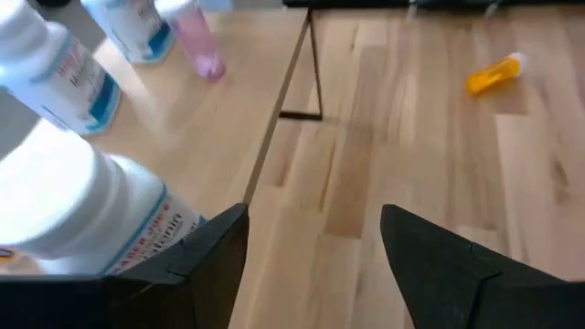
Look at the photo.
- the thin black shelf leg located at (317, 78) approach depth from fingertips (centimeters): 34
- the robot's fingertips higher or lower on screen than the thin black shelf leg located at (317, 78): lower
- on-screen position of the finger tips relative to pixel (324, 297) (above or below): above
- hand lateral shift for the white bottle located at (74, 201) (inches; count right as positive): -4
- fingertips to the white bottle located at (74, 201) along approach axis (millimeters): 8
